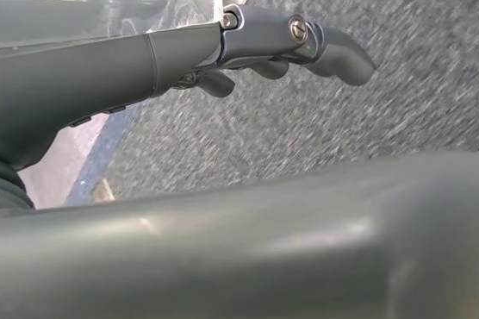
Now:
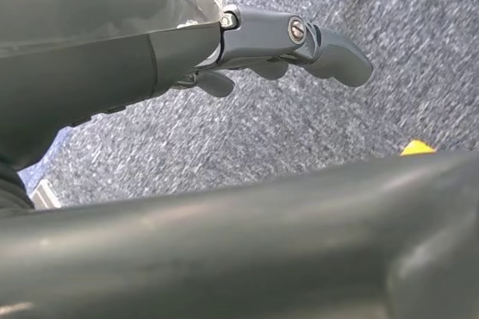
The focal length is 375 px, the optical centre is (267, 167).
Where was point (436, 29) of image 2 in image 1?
out of view
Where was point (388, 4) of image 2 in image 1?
out of view
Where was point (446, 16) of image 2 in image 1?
out of view
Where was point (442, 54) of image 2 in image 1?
out of view
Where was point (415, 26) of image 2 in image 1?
out of view
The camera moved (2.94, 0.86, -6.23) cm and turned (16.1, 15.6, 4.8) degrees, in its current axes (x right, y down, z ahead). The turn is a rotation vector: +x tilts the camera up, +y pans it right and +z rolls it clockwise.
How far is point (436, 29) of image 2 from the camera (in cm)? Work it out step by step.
In image 1: out of view, so can't triangulate
Depth by eye ≈ 47.3 cm
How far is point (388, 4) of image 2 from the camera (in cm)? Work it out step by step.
In image 1: out of view, so can't triangulate
Depth by eye ≈ 49.6 cm
